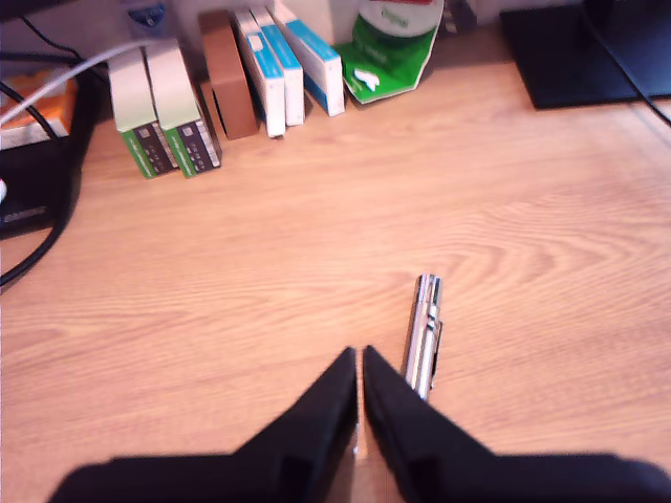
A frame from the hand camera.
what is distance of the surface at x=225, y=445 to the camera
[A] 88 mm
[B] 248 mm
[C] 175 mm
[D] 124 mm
B

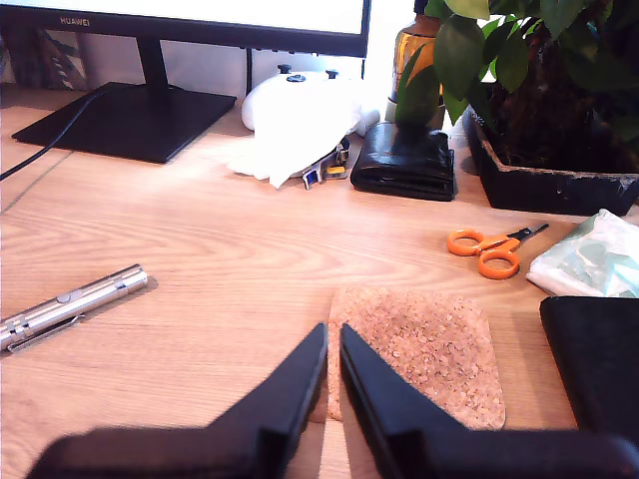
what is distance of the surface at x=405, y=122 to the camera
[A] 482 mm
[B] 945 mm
A

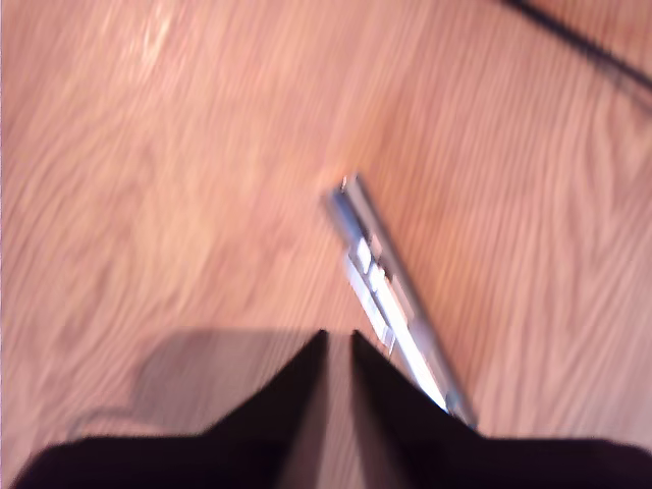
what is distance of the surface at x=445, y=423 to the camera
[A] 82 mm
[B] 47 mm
A

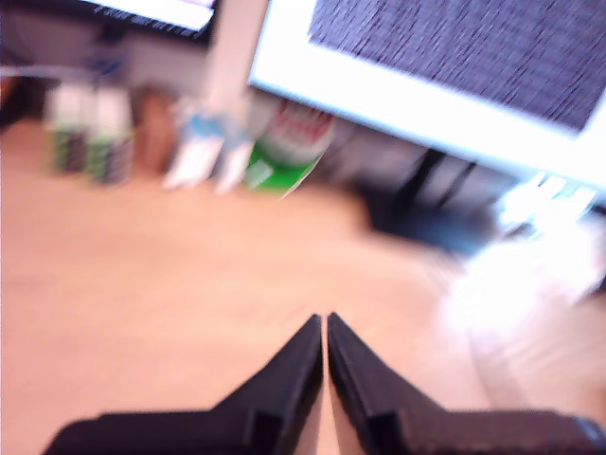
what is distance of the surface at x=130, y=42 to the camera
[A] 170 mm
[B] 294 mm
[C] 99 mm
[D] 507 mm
D

